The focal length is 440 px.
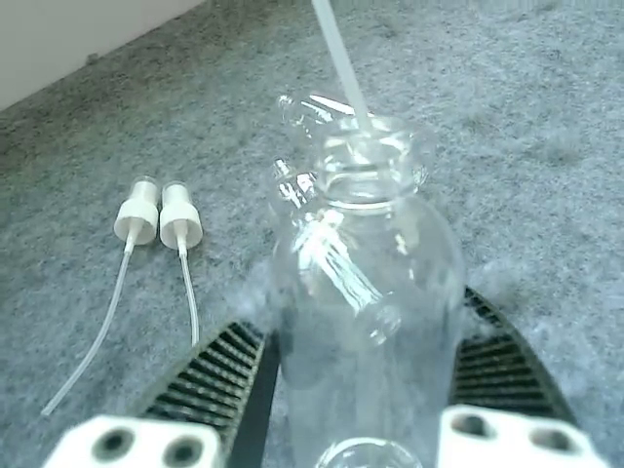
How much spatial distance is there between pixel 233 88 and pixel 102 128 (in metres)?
0.108

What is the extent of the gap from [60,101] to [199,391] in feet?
1.234

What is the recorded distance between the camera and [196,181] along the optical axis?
0.291 metres

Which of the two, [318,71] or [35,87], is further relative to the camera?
[35,87]

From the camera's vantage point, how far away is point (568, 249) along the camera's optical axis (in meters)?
0.218

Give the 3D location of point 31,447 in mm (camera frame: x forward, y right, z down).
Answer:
(192, -122, 93)

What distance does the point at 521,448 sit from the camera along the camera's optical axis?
68mm

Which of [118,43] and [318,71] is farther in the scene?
[118,43]

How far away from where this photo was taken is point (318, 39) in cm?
39.1

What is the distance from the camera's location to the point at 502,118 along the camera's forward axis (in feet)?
0.943

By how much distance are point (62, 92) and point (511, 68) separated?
374 mm

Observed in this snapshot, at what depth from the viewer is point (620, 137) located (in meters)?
0.262

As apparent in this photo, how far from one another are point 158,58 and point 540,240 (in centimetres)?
36.0

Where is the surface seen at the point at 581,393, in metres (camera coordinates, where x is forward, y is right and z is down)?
(0.175, 0.107, 0.063)

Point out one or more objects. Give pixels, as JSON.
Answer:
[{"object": "clear open-necked bottle", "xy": [366, 263]}]

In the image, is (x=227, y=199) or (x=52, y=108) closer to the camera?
(x=227, y=199)

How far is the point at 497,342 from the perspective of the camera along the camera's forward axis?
0.101 meters

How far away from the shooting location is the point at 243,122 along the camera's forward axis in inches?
12.83
